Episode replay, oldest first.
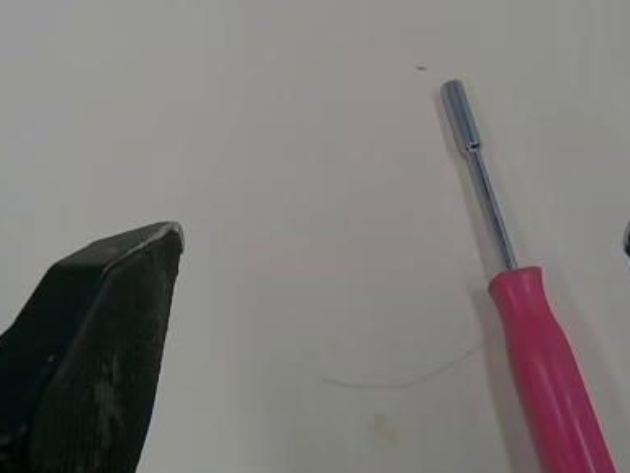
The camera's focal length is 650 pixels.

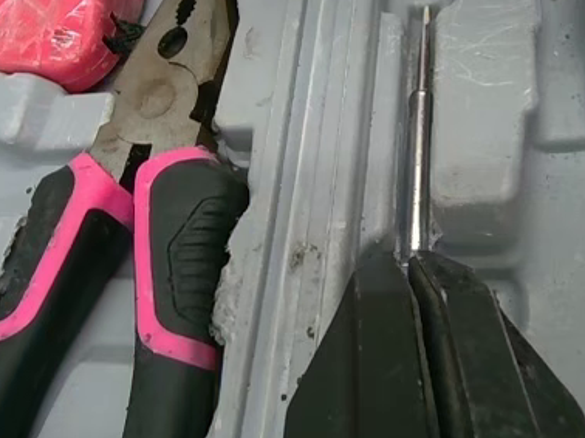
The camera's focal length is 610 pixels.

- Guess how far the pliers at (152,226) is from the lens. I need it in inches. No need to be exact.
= 5
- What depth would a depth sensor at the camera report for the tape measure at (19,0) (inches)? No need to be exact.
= 6
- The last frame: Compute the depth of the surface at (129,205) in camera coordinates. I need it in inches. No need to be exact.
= 5
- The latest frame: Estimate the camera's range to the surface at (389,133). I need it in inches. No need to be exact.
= 5
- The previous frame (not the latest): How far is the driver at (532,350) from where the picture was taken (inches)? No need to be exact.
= 8
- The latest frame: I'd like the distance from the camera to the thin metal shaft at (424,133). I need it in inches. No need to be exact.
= 5
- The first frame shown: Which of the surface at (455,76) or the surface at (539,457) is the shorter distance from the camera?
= surface at (539,457)
